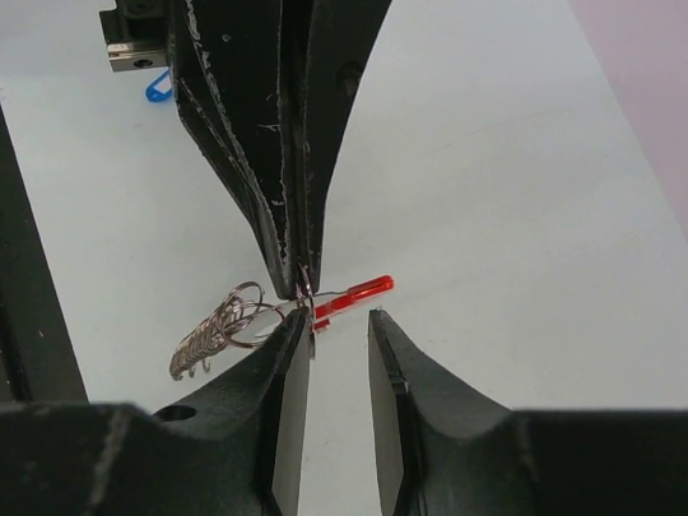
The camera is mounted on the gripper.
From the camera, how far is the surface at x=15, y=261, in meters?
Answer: 0.370 meters.
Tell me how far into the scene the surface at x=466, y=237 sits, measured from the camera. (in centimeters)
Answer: 51.0 centimeters.
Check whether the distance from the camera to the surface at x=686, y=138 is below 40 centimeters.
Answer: No.
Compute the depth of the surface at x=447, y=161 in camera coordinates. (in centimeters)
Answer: 52.9 centimeters.
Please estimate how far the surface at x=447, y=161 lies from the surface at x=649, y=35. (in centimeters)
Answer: 32.1 centimeters.
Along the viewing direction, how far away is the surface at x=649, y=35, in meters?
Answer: 0.604 meters.
